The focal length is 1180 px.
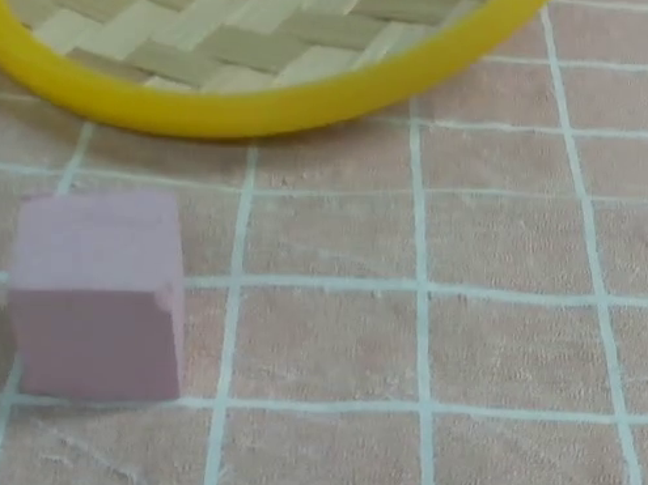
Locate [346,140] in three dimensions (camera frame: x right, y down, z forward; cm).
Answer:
(0.7, -3.0, 35.7)

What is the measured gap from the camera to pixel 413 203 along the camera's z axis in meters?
0.335

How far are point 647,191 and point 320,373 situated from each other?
0.400ft

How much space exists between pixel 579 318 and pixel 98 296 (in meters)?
0.123

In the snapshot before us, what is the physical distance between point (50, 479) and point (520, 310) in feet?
0.403

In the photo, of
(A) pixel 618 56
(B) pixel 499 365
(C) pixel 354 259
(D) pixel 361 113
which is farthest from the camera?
(A) pixel 618 56

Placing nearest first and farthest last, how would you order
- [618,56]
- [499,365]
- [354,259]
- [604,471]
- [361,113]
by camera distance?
[604,471] → [499,365] → [354,259] → [361,113] → [618,56]

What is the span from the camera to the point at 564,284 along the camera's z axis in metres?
0.312

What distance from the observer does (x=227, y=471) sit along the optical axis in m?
0.263

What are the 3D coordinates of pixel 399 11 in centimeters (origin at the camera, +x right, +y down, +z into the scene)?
(2.3, -7.1, 36.8)

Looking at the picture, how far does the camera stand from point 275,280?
0.309m

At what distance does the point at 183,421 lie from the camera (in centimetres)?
27.3

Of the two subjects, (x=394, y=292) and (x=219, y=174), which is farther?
(x=219, y=174)

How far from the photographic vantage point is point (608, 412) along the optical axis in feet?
0.914

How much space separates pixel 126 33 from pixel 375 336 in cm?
14.5

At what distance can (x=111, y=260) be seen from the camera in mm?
264

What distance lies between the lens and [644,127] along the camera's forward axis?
0.369m

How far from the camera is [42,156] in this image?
13.61 inches

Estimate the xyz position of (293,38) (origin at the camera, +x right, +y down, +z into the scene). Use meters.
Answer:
(-0.009, -0.062, 0.371)

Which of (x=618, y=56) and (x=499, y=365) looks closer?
(x=499, y=365)

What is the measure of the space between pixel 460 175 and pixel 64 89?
4.58 inches

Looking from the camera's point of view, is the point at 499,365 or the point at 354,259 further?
the point at 354,259

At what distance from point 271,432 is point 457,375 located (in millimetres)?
48
